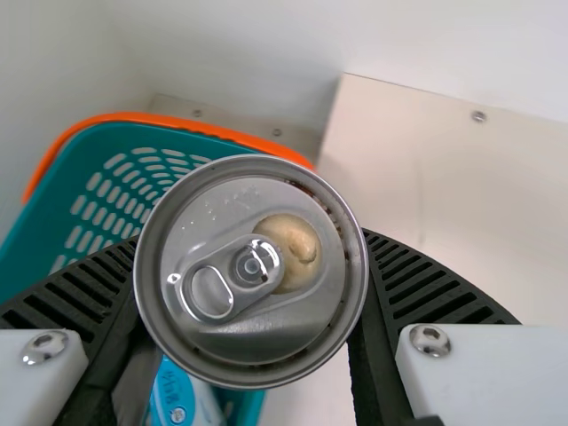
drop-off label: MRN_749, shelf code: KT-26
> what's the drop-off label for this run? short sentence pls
The drop-off label is MRN_749.
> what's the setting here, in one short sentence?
A plain white-walled area with pale panels fixed by screws.
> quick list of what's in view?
An opened silver drink can, a teal basket with an orange rim, a blue-and-white item in the basket, and the black and white gripper.
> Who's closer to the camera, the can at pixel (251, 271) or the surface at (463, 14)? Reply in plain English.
Of the can at pixel (251, 271) and the surface at (463, 14), nearest the camera position is the can at pixel (251, 271).
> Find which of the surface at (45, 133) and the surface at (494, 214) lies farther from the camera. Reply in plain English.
Comparing the surface at (494, 214) and the surface at (45, 133), the more distant object is the surface at (45, 133).
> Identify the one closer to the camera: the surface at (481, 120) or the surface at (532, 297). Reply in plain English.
When the surface at (481, 120) and the surface at (532, 297) are compared by distance to the camera, the closer is the surface at (532, 297).
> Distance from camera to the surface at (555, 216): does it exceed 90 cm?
No.
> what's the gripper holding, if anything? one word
Can
